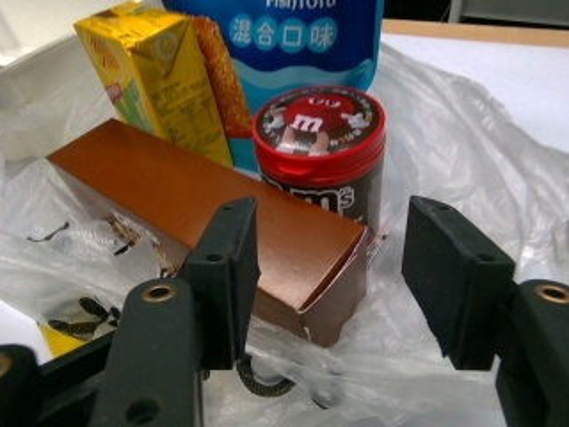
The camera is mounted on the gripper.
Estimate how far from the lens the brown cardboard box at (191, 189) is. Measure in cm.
19.0 cm.
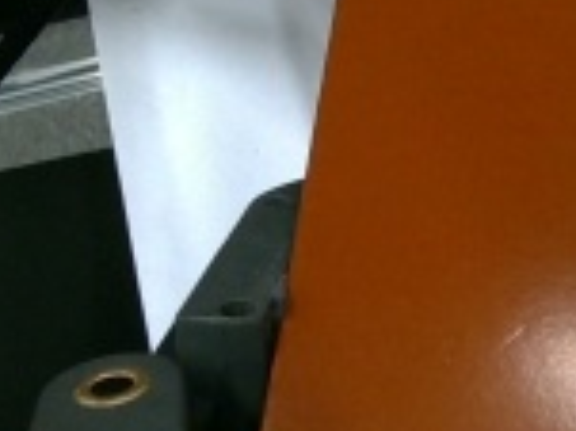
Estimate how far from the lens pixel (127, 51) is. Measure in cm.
34.7 cm.
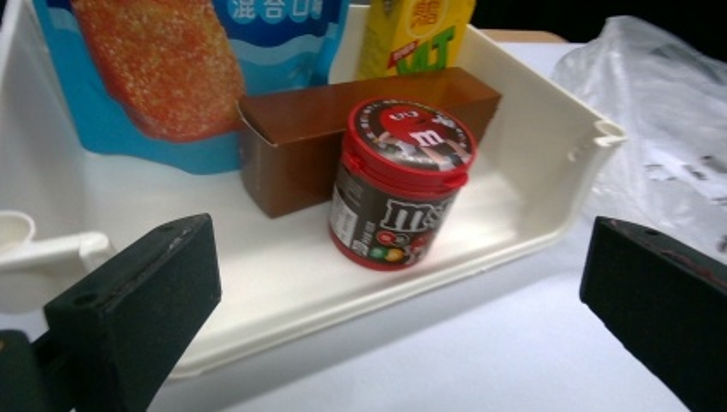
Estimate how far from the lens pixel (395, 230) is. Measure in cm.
18.5 cm.
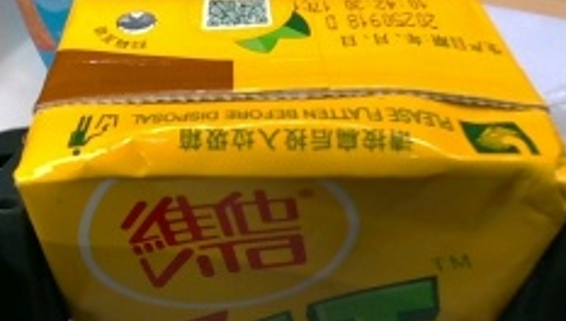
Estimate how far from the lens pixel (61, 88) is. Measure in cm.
6.8 cm.
